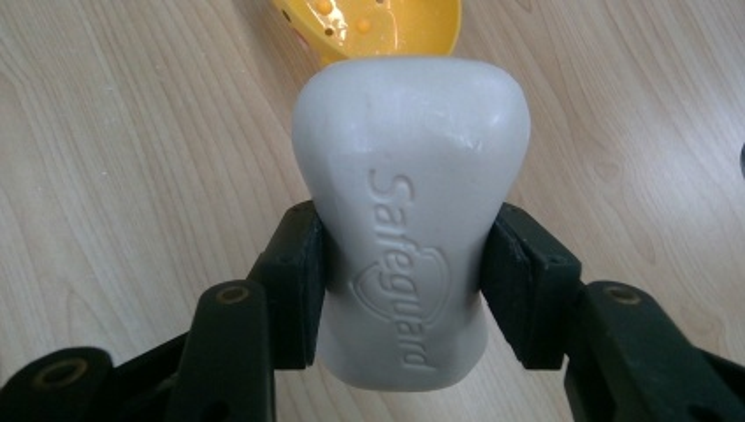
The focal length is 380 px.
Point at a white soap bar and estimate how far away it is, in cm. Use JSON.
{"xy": [412, 123], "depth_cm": 7.2}
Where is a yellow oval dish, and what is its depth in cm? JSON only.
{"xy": [348, 29], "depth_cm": 17.5}
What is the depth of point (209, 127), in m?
0.197
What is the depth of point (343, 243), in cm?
8.5
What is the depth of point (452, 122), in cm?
7.2
